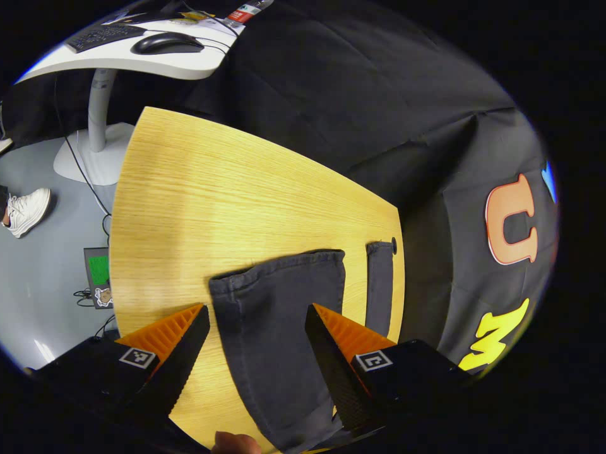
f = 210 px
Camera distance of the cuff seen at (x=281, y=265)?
20.1 centimeters.
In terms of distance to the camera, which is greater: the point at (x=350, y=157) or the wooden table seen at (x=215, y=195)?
The point at (x=350, y=157).
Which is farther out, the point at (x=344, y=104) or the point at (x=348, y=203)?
The point at (x=344, y=104).
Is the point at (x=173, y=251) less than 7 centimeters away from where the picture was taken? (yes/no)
No.
